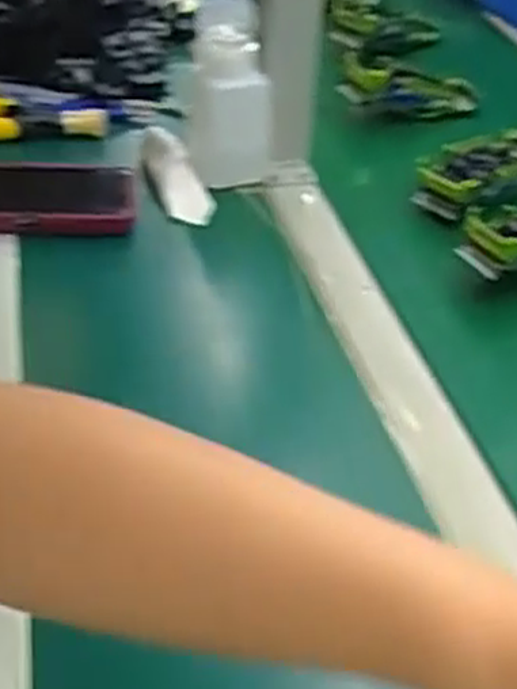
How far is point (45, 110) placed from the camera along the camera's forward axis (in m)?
0.831

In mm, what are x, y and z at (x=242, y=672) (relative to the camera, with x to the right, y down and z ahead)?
(-7, 148, 427)

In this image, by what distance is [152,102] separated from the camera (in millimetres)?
875

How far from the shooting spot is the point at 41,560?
32.9cm

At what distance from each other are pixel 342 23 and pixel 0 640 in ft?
2.538

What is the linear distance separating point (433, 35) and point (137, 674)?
0.786 meters

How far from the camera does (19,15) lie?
3.083ft

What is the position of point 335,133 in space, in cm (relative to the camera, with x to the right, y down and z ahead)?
(7.3, -19.5, 94.9)

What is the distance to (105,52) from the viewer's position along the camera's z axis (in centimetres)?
91.3

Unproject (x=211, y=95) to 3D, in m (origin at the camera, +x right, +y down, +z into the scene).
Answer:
(-0.035, -0.180, 0.747)

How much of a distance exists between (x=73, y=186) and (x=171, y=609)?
491 mm

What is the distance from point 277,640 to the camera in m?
0.321

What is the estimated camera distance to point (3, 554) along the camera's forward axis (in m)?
0.329

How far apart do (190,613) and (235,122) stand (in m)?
0.505

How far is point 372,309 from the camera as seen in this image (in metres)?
0.662

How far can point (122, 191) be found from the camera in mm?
746

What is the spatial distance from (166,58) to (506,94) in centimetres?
32.5
